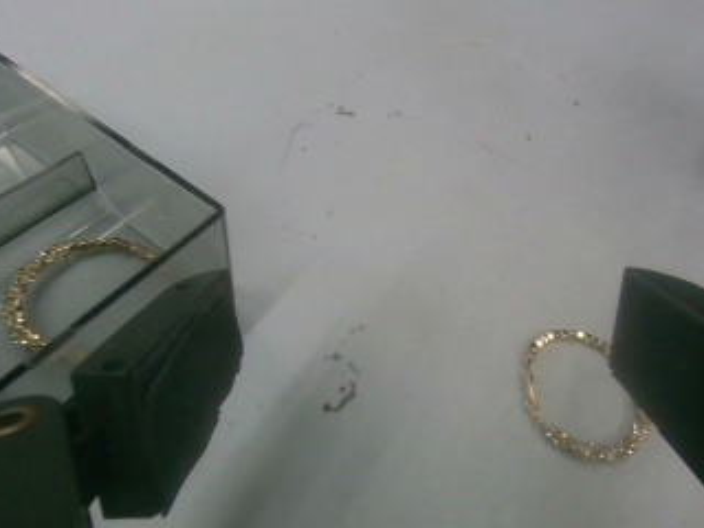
Tell me by how much the spot at pixel (577, 221) is farther from the camera than the box at (133, 183). If something is missing from the image, reply 'NOT_FOUND'.
around 56 mm
